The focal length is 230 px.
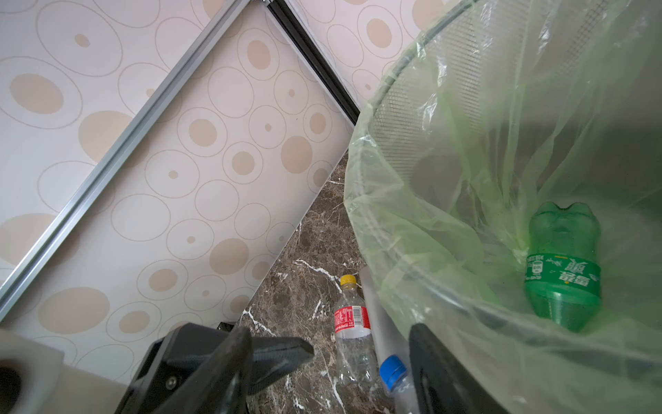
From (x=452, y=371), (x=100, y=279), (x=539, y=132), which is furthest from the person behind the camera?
(x=100, y=279)

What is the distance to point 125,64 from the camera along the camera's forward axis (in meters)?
0.440

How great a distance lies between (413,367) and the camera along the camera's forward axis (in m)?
0.093

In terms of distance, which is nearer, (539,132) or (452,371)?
(452,371)

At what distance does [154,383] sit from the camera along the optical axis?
12.0 centimetres

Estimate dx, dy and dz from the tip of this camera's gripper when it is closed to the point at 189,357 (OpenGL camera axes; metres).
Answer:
(-0.076, -0.028, -0.032)

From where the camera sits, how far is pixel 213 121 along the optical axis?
546 mm

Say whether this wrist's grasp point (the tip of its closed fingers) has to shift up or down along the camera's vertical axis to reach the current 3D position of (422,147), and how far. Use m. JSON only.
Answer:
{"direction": "up", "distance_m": 0.109}

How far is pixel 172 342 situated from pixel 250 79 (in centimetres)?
57.6

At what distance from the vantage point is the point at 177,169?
532 mm

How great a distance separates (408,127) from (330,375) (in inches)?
15.93

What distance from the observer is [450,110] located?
246 millimetres

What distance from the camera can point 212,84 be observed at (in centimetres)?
52.7

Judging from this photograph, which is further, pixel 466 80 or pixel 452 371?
pixel 466 80

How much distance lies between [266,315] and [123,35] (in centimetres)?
62.0

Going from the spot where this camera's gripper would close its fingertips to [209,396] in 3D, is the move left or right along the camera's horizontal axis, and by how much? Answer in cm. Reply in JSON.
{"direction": "left", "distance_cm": 3.4}

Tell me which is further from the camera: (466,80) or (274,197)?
(274,197)

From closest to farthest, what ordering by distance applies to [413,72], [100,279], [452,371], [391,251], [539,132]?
1. [452,371]
2. [391,251]
3. [413,72]
4. [539,132]
5. [100,279]

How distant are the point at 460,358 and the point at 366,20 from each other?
1.787 ft

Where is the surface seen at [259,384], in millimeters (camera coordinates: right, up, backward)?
(-44, -106, -145)

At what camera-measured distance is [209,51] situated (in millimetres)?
484

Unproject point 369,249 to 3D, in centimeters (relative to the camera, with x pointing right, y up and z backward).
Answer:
(2.3, -2.4, -13.4)

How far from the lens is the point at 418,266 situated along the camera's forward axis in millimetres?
111

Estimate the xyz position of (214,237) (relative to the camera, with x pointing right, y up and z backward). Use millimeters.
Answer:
(-310, -81, -616)

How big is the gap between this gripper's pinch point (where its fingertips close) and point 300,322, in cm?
46.1

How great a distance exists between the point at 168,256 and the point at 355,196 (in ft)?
1.948
